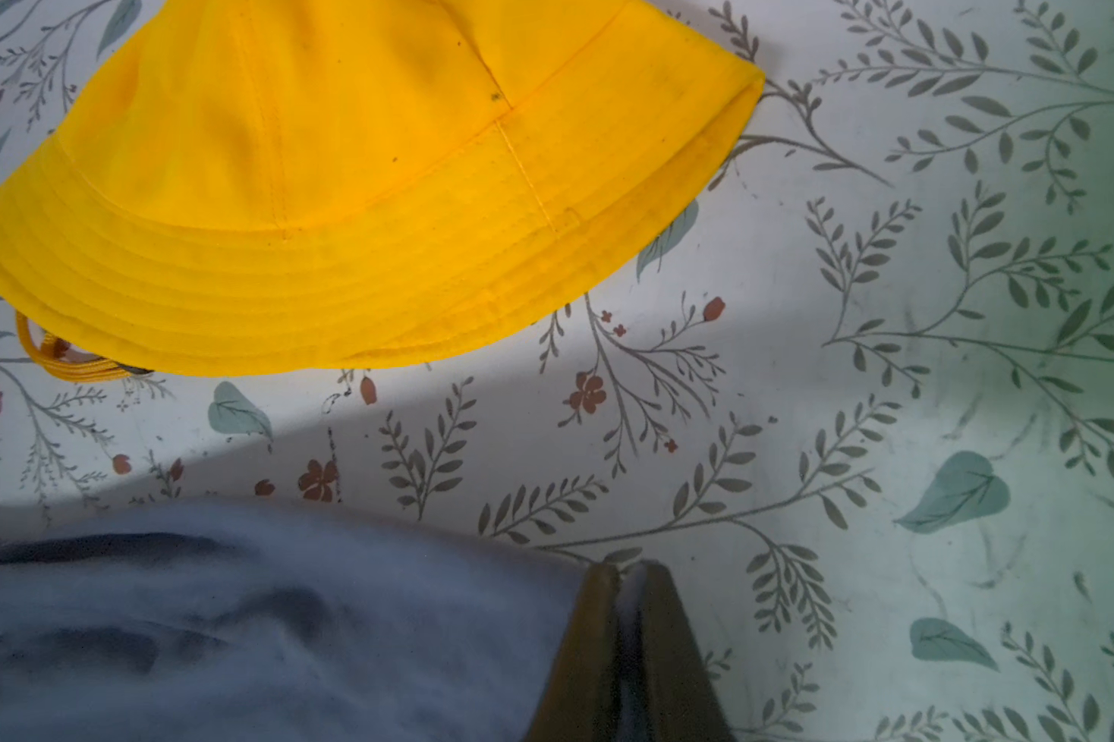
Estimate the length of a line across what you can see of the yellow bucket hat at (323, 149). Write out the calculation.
Real size ≈ 18.7 cm
Opposite edges: (163, 7), (523, 326)
Apparent size = √((523 - 163)² + (326 - 7)²) = 481 px
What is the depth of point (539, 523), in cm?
17.5
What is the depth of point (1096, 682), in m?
0.140
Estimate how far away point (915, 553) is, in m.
0.153
